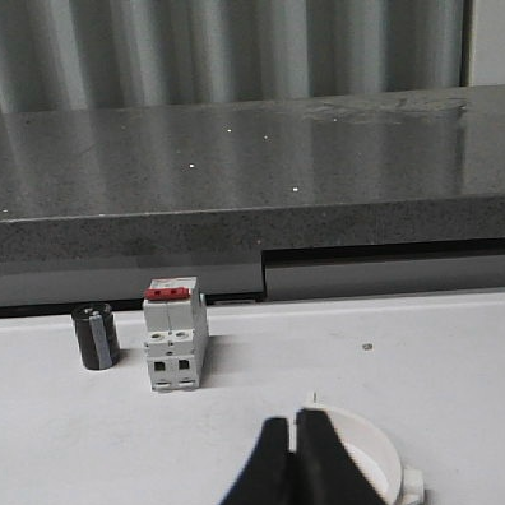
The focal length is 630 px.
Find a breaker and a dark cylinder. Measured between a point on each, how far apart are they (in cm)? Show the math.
Breaker: pixel (175, 334), depth ≈ 45.1 cm
Dark cylinder: pixel (96, 337), depth ≈ 47.7 cm
Difference across the image ≈ 6.4 cm
Depth difference = 47.7 - 45.1 = 2.6 cm
Total distance = sqrt(difference across the image^2 + depth difference^2) = sqrt(6.4^2 + 2.6^2) = 6.9 cm
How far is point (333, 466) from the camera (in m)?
0.092
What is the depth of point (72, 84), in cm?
106.3
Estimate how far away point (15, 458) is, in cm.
40.4
